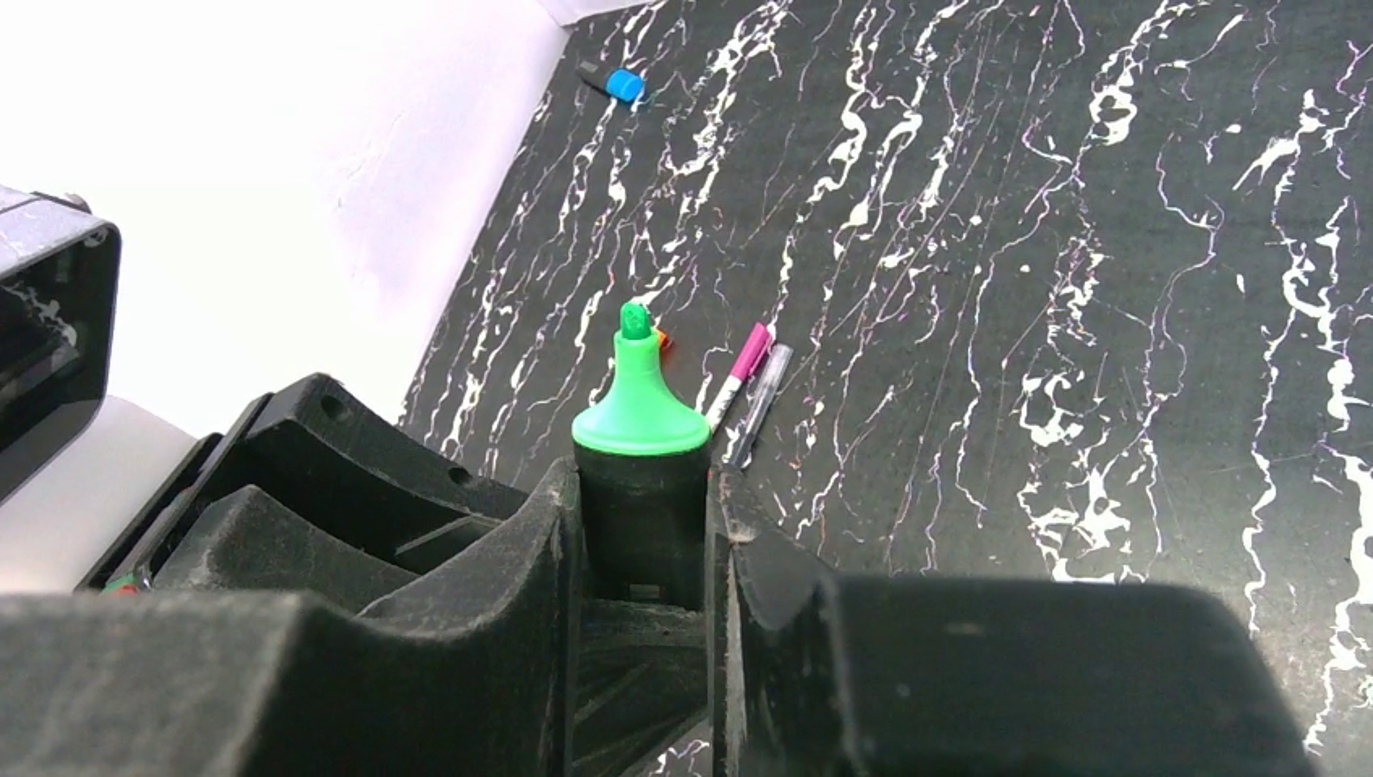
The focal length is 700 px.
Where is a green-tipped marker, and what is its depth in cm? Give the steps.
Location: (641, 436)
Opposite edges: (575, 450), (708, 457)
Size in the image = √((708 - 575)² + (457 - 450)²) = 133 px
Actual size ≈ 2.5 cm
Depth = focal length · actual size / size in the image = 700 · 2.5 / 133 = 13.2 cm
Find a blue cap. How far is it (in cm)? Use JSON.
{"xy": [622, 84], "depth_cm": 67.5}
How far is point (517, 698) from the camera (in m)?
0.07
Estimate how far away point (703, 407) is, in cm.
49.9
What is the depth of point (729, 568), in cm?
8.9
